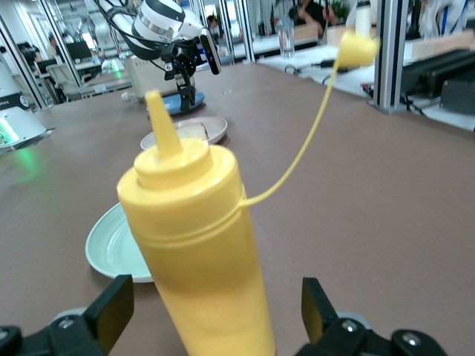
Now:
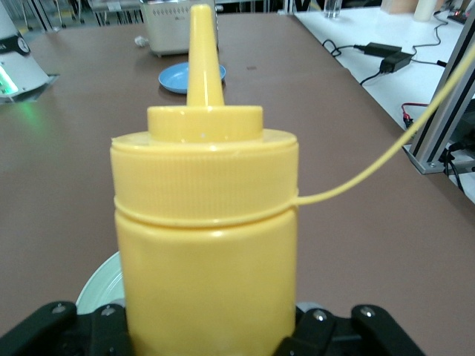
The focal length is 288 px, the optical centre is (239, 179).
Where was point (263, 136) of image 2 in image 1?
moved
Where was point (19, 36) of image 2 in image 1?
[21, 94]
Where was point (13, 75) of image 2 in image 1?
[15, 126]
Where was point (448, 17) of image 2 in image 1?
hidden
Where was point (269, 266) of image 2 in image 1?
moved
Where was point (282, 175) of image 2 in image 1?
moved
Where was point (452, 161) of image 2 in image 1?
[412, 103]
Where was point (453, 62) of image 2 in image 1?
[380, 14]
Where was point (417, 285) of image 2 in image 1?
[405, 171]
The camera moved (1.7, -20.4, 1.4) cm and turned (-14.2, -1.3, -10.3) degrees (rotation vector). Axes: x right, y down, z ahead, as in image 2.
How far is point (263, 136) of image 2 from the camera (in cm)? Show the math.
In image 1: it moved, so can't triangulate
Estimated depth ~ 8.0 cm
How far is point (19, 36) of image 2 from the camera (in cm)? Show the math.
In image 1: (21, 94)
Lens distortion: small
Corrected for the turn = (21, 94) rotated by (14.2, 1.3, 10.3) degrees = (31, -33)
Disparity in y = -33 - 36 = -69 px
Pixels from centre = -33 - 179 = -212 px
Depth = (focal length * move down - pixels from centre * move ahead) / disparity = (288 * (-20.4) - (-212) * 1.4) / (-69) = (-5875.2 - (-296.8)) / (-69) = -5578.4 / (-69) = 80.8 cm
